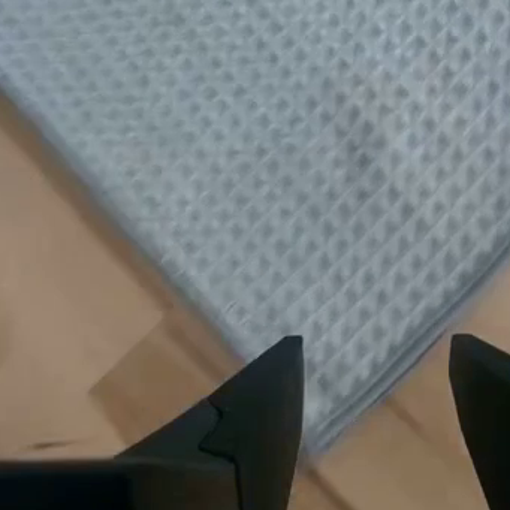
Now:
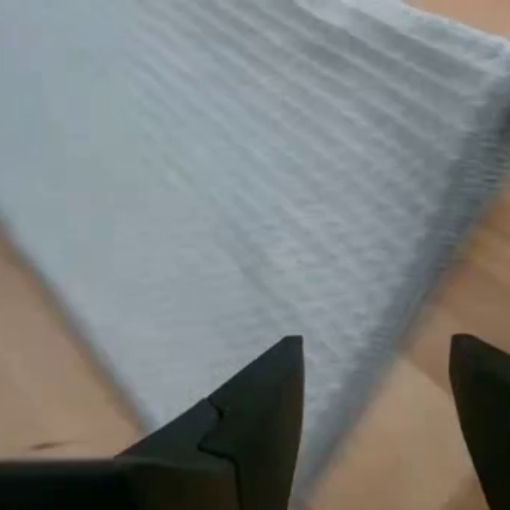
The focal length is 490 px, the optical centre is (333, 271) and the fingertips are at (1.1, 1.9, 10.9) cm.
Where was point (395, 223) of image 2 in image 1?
out of view
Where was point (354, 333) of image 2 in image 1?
[479, 235]
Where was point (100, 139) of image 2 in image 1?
out of view
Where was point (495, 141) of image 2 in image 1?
out of view
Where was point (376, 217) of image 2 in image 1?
out of view
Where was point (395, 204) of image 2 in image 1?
out of view
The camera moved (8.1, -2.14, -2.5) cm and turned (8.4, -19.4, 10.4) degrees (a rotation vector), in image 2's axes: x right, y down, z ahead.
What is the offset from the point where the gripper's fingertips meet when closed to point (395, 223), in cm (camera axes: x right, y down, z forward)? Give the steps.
In image 1: out of view, so can't triangulate
Depth by eye ≈ 14.7 cm
Right of the camera = (x - centre x) · depth / focal length = (395 - 333) · 14.7 / 490 = 1.9 cm
Down from the camera = (y - centre y) · depth / focal length = (223 - 271) · 14.7 / 490 = -1.4 cm
Offset = (right, down, depth) - fingertips = (1.9, -1.4, 14.7) - (1.1, 1.9, 10.9) = (0.8, -3.3, 3.8) cm
Between the fingers? no
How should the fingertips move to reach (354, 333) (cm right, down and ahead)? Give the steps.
In image 1: (479, 235)
Lens distortion: small
Corrected for the turn = (479, 235) rotated by (-8.4, 19.4, -10.4) degrees = (683, 260)
Shift in x = 683 - 354 = 329 px
Pixels from centre = 683 - 333 = 350 px
Depth = (focal length · move right - pixels from centre · move ahead) / shift = (490 · 8.1 - 350 · (-2.5)) / 329 = (3969 - (-875)) / 329 = 4844 / 329 = 14.7 cm
Right of the camera = (x - centre x) · depth / focal length = (354 - 333) · 14.7 / 490 = 0.6 cm
Down from the camera = (y - centre y) · depth / focal length = (333 - 271) · 14.7 / 490 = 1.9 cm
Offset = (right, down, depth) - fingertips = (0.6, 1.9, 14.7) - (1.1, 1.9, 10.9) = (-0.5, 0.0, 3.8) cm
Between the fingers? no
